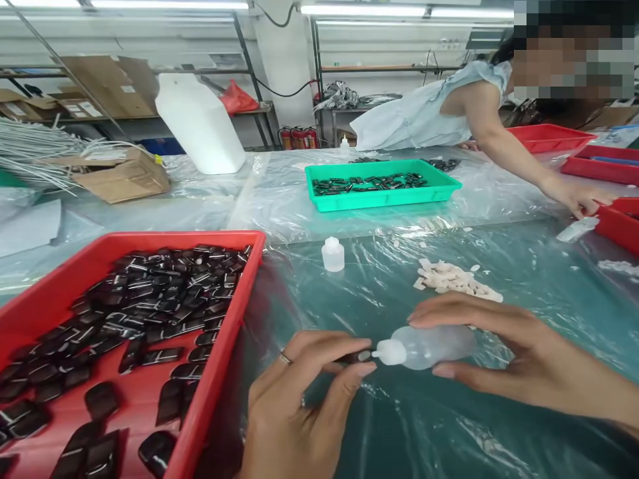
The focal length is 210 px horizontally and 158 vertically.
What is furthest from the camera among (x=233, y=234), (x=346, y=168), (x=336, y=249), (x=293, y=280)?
(x=346, y=168)

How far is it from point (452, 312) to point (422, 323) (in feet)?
0.084

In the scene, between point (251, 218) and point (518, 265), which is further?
point (251, 218)

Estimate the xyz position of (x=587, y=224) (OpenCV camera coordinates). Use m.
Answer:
(0.490, -0.036, 0.322)

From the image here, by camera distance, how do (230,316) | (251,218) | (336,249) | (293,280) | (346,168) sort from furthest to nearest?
(346,168) → (251,218) → (293,280) → (336,249) → (230,316)

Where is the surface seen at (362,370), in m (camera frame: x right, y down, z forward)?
(0.031, 0.122, 0.145)

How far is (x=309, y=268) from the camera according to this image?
36.0 centimetres

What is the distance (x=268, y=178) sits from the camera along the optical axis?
693mm

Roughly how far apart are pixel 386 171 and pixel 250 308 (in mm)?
630

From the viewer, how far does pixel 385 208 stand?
50.5cm

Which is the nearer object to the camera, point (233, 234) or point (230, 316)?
point (230, 316)

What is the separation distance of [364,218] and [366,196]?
7.6cm

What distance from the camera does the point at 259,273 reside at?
36.8 cm

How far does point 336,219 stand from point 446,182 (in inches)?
12.28

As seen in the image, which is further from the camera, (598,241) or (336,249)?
(598,241)

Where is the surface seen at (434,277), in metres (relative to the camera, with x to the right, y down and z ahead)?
(0.175, 0.076, 0.297)

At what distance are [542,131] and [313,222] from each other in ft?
3.396

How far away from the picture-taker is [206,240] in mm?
382

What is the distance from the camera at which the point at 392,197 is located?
1.603 ft

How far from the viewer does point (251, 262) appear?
0.315 meters

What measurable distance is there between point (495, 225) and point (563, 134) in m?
0.806

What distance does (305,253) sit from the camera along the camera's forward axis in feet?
1.288

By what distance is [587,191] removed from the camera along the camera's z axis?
370 mm
